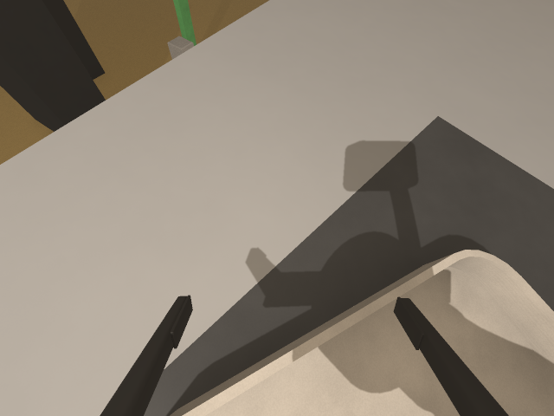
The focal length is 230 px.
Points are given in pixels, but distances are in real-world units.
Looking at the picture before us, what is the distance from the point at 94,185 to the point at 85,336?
0.111 m

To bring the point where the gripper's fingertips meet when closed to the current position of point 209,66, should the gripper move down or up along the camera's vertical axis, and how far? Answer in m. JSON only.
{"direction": "up", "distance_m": 0.212}

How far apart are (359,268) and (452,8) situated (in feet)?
1.775

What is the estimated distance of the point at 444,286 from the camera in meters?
0.169

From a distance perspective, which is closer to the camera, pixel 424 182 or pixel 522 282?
pixel 522 282

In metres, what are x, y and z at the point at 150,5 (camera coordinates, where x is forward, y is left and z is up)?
(1.906, 1.054, 1.680)

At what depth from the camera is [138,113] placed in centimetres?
22.6

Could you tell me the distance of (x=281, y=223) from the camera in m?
0.185

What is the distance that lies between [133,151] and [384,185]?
9.03 inches

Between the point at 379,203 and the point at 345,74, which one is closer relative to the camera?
the point at 379,203

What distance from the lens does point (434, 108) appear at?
27.3 cm

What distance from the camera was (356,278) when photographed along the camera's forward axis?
0.169 metres

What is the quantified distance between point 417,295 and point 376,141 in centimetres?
15.1

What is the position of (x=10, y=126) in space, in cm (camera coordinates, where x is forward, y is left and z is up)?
(120.2, 139.6, 42.4)

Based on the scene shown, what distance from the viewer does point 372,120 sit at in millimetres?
253

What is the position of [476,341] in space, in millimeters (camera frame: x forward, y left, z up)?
(153, -133, -89)

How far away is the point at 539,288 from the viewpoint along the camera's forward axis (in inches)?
7.04

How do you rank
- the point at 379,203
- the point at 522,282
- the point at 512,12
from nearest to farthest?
1. the point at 522,282
2. the point at 379,203
3. the point at 512,12

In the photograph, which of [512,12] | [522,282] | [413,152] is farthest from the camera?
[512,12]

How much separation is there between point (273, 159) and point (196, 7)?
251.2 centimetres

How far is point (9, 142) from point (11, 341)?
1.626 metres

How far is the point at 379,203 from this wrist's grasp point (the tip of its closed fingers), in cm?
13.5

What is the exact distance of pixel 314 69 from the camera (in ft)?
0.945

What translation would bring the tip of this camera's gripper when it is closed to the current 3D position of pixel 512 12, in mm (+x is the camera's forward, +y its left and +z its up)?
(327, -438, 414)

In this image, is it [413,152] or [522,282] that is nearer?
[522,282]

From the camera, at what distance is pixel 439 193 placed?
0.700ft
